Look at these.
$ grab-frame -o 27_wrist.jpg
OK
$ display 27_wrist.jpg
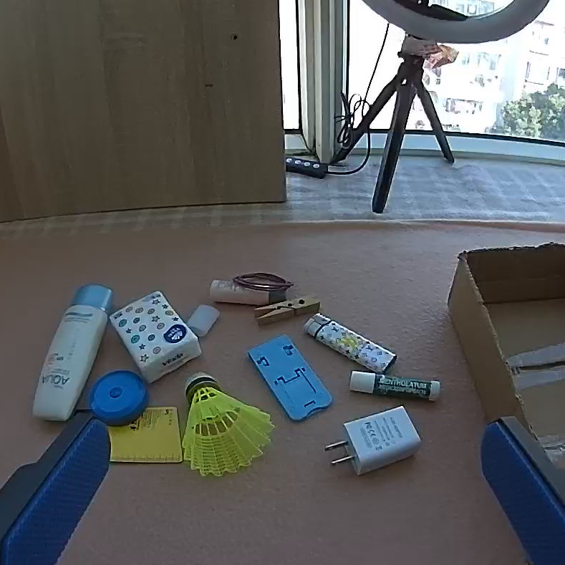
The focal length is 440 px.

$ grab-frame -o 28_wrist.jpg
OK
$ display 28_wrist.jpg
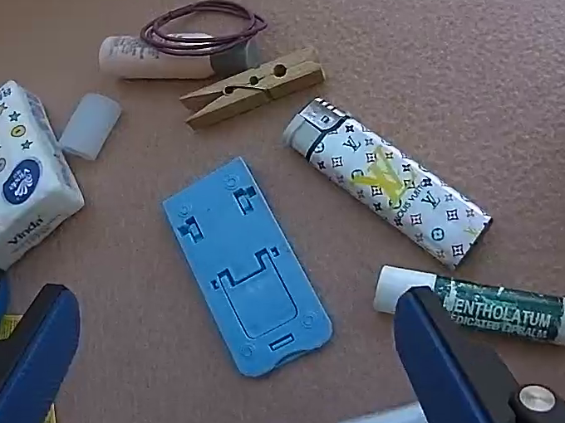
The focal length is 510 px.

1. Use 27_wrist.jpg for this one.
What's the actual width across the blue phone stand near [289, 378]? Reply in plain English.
In reality, the blue phone stand near [289, 378] is 3.7 centimetres wide.
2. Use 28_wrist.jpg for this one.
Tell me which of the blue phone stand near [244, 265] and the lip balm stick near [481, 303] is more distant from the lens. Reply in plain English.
Comparing the blue phone stand near [244, 265] with the lip balm stick near [481, 303], the object at greater depth is the blue phone stand.
